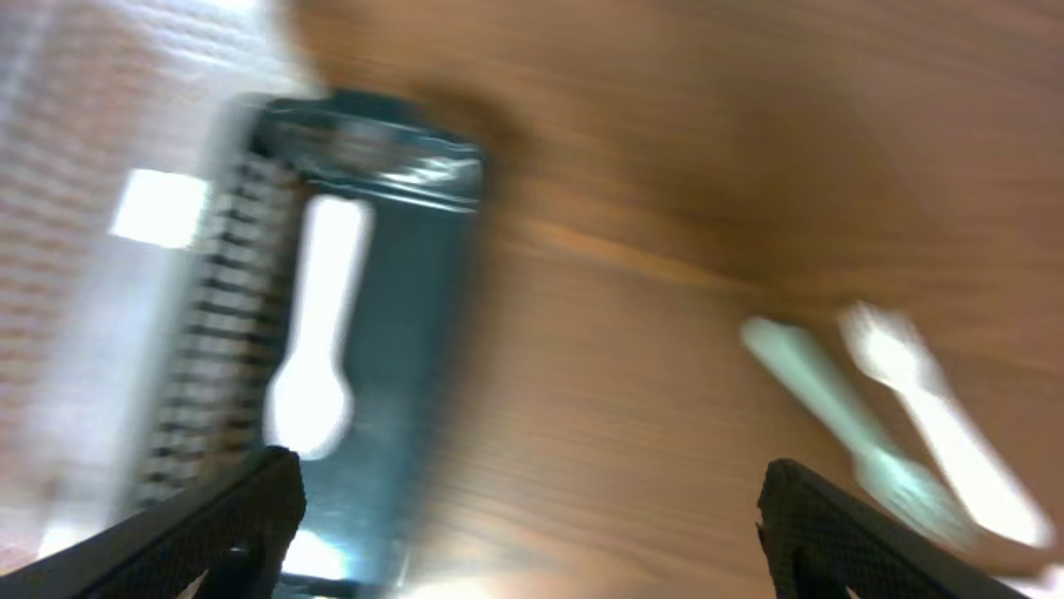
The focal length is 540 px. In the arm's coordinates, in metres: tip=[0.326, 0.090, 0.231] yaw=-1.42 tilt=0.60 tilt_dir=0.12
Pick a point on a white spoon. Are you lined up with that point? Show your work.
White spoon: at (308, 396)
Spot straight below the gripper: (518, 419)
Error right in the image ≈ -0.130 m
Error up in the image ≈ 0.012 m
Image right, in the arm's axes = (cos(yaw), sin(yaw)) = (cos(-1.42), sin(-1.42)) = (0.150, -0.989)
Image up, in the arm's axes = (-sin(yaw), cos(yaw)) = (0.989, 0.150)
Move = error right * image right + error up * image up = -0.130 * (0.150, -0.989) + 0.012 * (0.989, 0.150) = (-0.008, 0.130) m
Target = tip + move = (0.326, 0.090) + (-0.008, 0.130) = (0.318, 0.220) m
Distance to move = sqrt((-0.008)^2 + 0.130^2) = 0.130 m
Lined up (within 0.02 m)? 0.130 >= 0.02, so no
